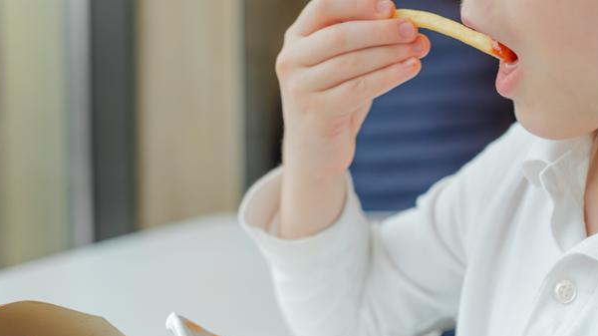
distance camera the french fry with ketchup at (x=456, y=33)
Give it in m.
0.685 m
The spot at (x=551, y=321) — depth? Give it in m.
0.675 m
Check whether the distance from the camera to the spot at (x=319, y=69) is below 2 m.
yes
